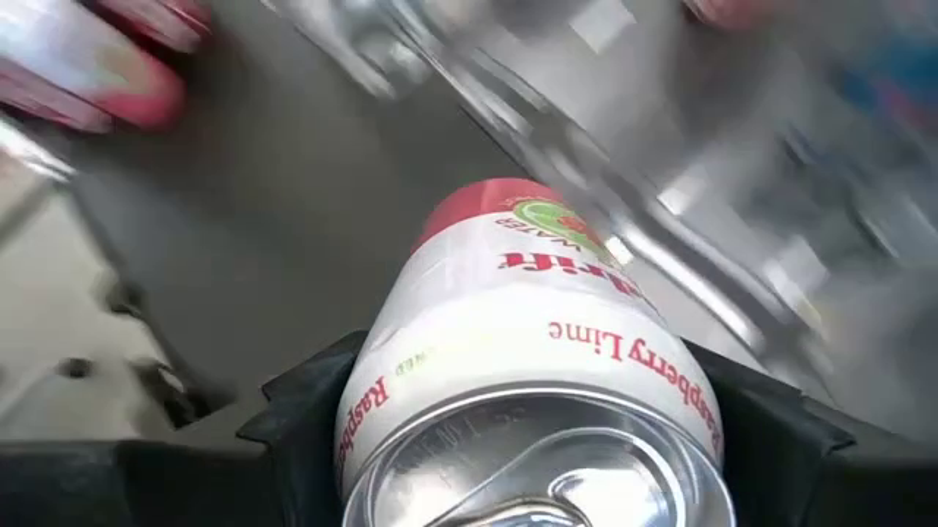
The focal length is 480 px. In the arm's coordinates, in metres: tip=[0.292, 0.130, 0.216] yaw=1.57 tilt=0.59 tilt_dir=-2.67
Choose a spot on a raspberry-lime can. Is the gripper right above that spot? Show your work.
Raspberry-lime can: pixel (535, 365)
Where the gripper would land: (517, 347)
Gap right in the image: about 0.012 m
Gap up in the image: about -0.002 m
Image right, in the arm's axes = (cos(yaw), sin(yaw)) = (cos(1.57), sin(1.57)) = (0.001, 1.000)
Image up, in the arm's axes = (-sin(yaw), cos(yaw)) = (-1.000, 0.001)
Move = gap right * image right + gap up * image up = 0.012 * (0.001, 1.000) + (-0.002) * (-1.000, 0.001) = (0.002, 0.012) m
New position = tip + move = (0.292, 0.130) + (0.002, 0.012) = (0.294, 0.142) m
Distance to move = sqrt(0.002^2 + 0.012^2) = 0.012 m
Lined up (within 0.02 m)? 0.012 < 0.02, so yes
